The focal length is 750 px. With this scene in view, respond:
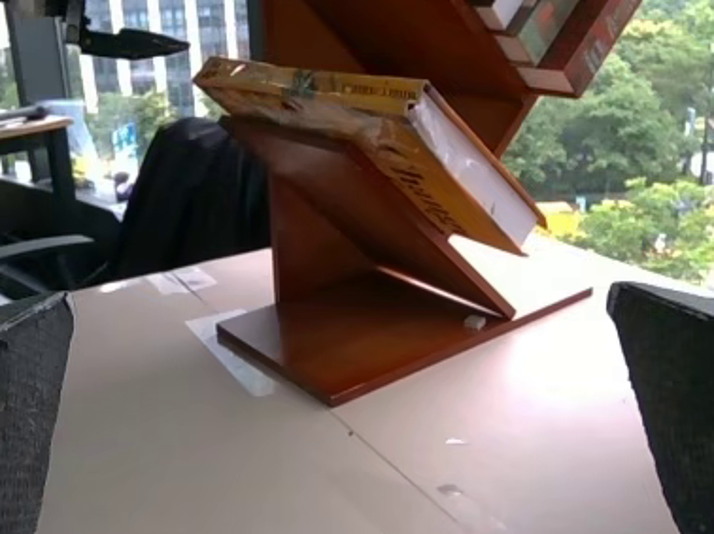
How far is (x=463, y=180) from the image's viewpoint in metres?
0.43

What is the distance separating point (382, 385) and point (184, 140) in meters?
0.66

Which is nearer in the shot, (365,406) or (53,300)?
(53,300)

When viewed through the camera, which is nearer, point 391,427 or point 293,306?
point 391,427

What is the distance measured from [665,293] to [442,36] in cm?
45.0

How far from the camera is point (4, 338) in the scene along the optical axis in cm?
7.6

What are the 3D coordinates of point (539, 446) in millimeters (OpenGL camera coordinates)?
(103, -103, -447)

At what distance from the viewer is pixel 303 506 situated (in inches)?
15.69

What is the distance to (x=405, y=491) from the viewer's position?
16.11 inches

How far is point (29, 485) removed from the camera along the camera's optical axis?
0.08m

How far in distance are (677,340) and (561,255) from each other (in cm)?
64.2

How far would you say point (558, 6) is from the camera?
0.50 meters

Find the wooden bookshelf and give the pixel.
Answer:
(412, 61)

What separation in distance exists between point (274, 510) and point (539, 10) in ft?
1.14

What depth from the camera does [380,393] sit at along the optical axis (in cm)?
50.8

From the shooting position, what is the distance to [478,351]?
562 millimetres

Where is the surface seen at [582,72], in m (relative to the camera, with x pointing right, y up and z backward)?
(0.146, 0.128, -0.499)

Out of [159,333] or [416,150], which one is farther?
[159,333]
